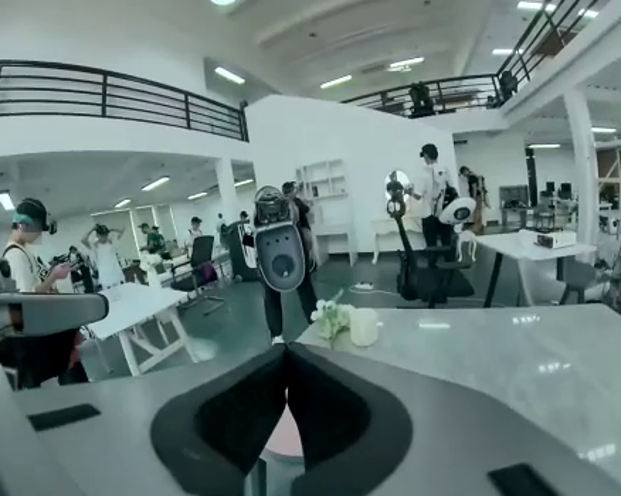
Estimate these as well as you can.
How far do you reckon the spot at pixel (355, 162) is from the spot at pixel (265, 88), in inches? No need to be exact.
Roughly 175 inches in a straight line.
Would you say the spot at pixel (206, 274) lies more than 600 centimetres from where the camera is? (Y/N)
N.
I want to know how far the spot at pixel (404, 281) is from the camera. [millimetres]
I'd estimate 1672 millimetres.
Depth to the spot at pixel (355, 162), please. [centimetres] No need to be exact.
Maybe 374 centimetres.
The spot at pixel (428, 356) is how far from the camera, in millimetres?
About 544 millimetres.
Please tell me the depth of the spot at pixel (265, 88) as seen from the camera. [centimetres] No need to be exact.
560 centimetres, roughly.
